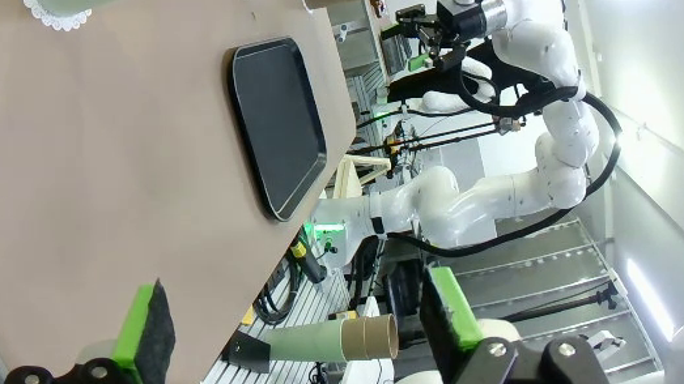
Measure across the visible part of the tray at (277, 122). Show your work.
Physical size ≈ 27.9 cm
Opposite edges: (257, 45), (300, 202)
Apparent size = √((300 - 257)² + (202 - 45)²) = 163 px
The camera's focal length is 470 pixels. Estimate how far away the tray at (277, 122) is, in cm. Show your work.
Depth = focal length · physical size / apparent size = 470 · 27.9 / 163 = 80.4 cm
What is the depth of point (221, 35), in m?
0.68
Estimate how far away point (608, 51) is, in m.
3.39
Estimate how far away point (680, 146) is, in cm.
245.9
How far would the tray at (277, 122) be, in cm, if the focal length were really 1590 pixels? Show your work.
Depth = focal length · physical size / apparent size = 1590 · 27.9 / 163 = 272.2 cm
